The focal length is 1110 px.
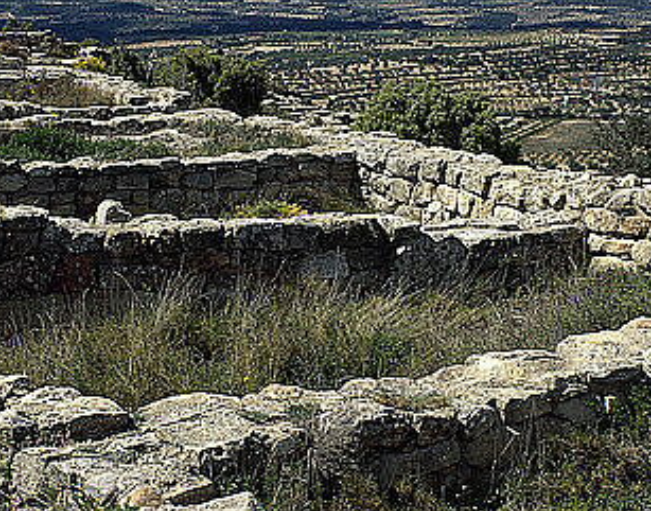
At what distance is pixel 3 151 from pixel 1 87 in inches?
287

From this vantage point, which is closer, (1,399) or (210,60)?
(1,399)

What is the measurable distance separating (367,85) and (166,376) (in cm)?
6763

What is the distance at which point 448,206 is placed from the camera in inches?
482

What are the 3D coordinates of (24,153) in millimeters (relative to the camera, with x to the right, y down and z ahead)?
(-3378, -1139, 12313)

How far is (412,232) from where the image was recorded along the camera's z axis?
893 centimetres

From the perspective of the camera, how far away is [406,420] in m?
5.22

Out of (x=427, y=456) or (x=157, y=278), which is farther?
(x=157, y=278)

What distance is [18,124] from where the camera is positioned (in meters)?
14.7

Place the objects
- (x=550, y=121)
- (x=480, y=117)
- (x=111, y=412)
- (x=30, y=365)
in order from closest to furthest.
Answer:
(x=111, y=412) < (x=30, y=365) < (x=480, y=117) < (x=550, y=121)

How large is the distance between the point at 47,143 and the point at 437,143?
29.3ft

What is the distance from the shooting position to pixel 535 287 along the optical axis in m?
9.33

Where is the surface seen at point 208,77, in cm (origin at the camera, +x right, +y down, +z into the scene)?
(-254, -388, 2400)

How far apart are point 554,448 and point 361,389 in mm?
997

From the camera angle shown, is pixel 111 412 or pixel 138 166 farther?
pixel 138 166

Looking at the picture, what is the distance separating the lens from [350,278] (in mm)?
8738

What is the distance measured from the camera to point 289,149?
13371mm

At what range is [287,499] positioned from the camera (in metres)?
4.72

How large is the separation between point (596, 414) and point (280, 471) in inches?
73.2

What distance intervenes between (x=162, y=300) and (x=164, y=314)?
32cm

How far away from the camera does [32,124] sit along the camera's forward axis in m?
14.7

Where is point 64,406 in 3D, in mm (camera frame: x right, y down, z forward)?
(-1196, 689, 5106)

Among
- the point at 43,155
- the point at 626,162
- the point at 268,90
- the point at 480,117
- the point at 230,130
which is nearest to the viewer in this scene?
the point at 43,155
